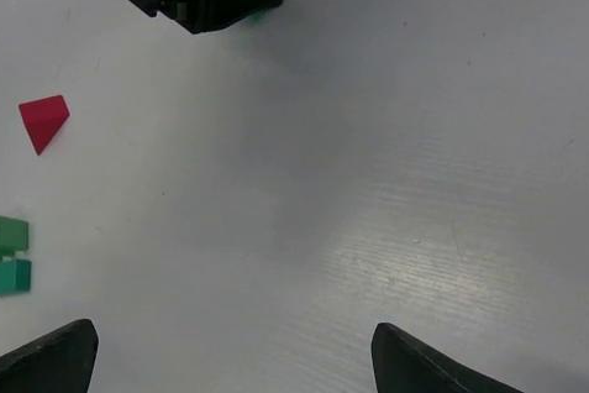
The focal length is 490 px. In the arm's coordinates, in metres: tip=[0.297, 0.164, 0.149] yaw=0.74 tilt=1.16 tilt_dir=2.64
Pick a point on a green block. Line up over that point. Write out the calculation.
Green block: pixel (1, 236)
Going straight down, the gripper lands at: (391, 344)
Gap right in the image ≈ -0.354 m
Gap up in the image ≈ 0.104 m
Image right, in the arm's axes = (cos(yaw), sin(yaw)) = (cos(0.74), sin(0.74)) = (0.738, 0.674)
Image up, in the arm's axes = (-sin(yaw), cos(yaw)) = (-0.674, 0.738)
Move = gap right · image right + gap up · image up = -0.354 · (0.738, 0.674) + 0.104 · (-0.674, 0.738) = (-0.331, -0.162) m
Target = tip + move = (0.297, 0.164) + (-0.331, -0.162) = (-0.034, 0.002) m
Distance to move = √((-0.331)² + (-0.162)²) = 0.369 m
Lined up before moving (within 0.02 m)? 0.369 ≥ 0.02, so no
